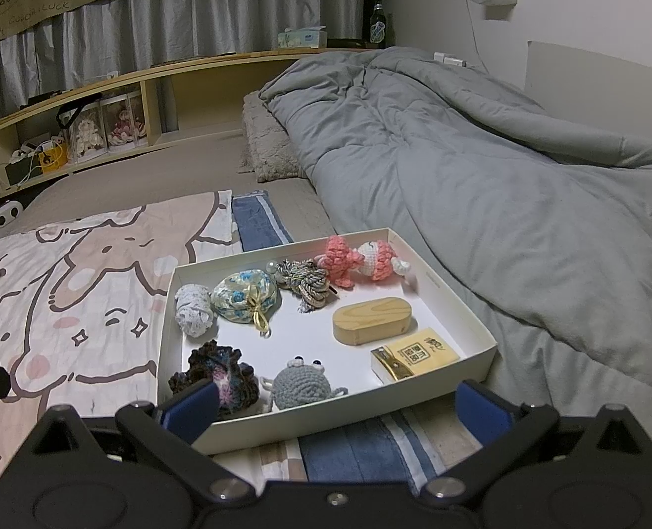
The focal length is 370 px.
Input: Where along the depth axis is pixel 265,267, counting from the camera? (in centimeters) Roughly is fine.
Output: 51 centimeters
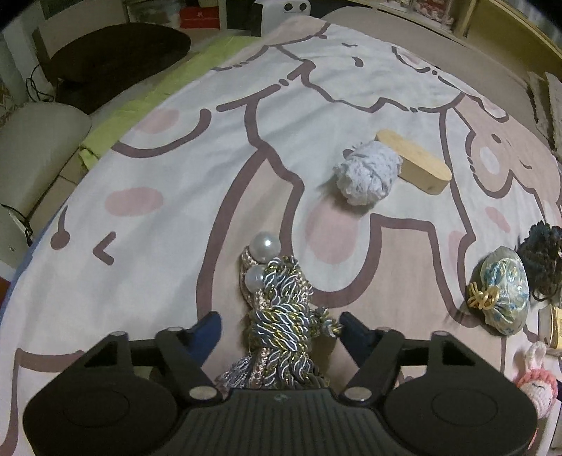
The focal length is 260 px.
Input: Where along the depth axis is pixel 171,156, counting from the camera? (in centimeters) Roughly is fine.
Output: 20 centimeters
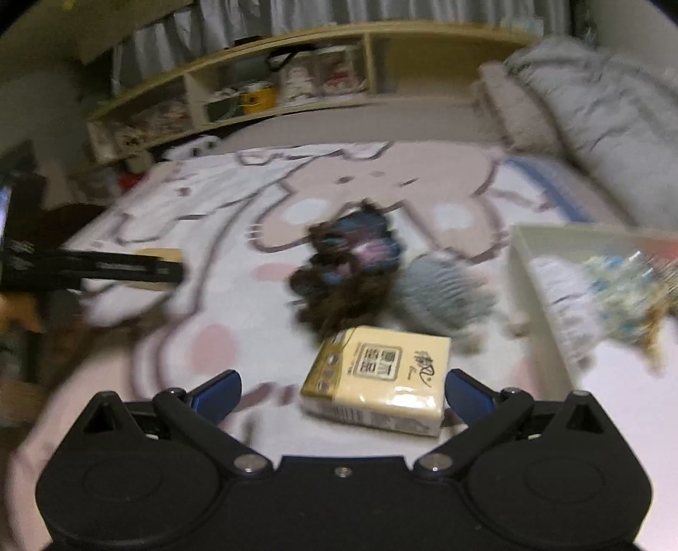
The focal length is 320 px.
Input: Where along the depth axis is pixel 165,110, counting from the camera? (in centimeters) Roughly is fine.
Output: 109 centimeters
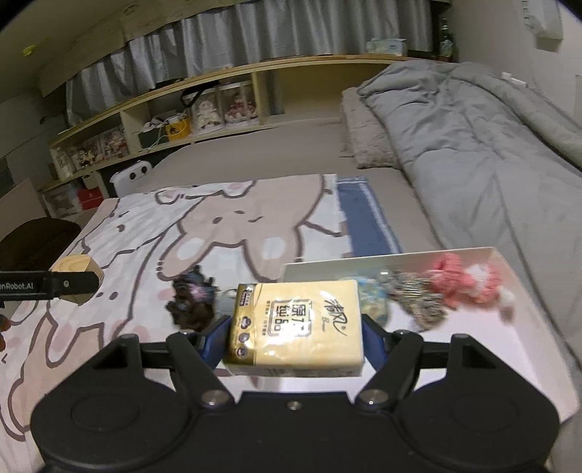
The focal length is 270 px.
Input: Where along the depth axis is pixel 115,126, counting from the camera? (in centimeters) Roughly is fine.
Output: 119 centimeters
